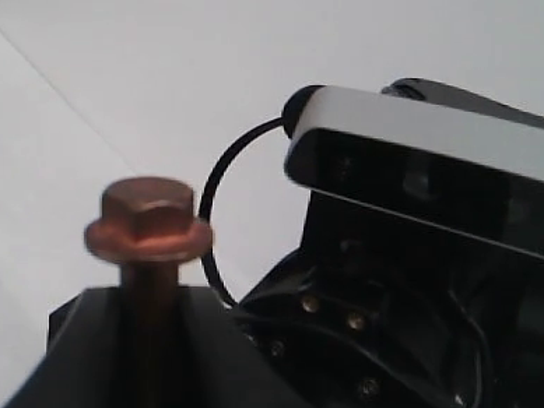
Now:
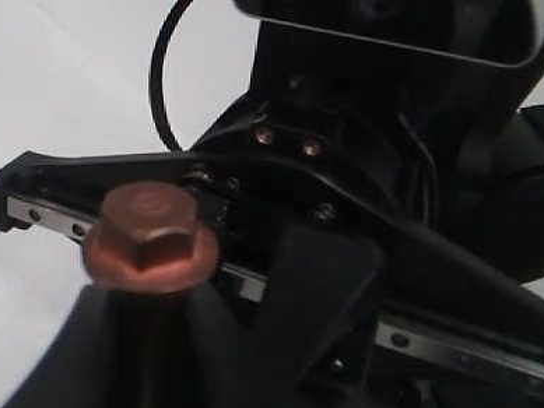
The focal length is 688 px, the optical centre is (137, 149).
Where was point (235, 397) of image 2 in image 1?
on the gripper
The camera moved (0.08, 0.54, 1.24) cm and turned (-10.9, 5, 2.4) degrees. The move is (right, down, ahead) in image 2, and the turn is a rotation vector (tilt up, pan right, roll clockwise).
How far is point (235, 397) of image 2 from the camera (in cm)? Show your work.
In image 1: it moves with the camera, so can't triangulate
Depth ≈ 8.0 cm
